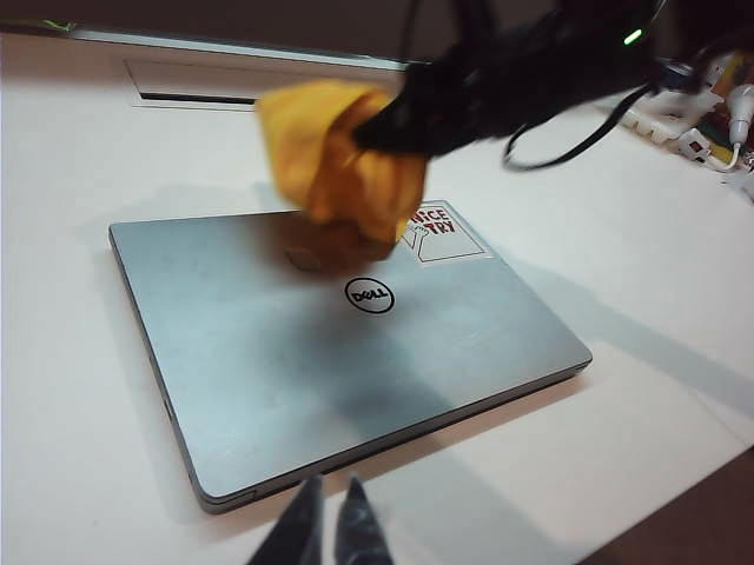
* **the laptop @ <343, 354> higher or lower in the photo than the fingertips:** higher
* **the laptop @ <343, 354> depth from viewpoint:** 0.369 m
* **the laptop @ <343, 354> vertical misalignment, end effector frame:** 0.142 m down
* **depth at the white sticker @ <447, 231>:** 0.529 m
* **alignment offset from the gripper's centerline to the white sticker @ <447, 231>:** 0.064 m right, then 0.131 m down
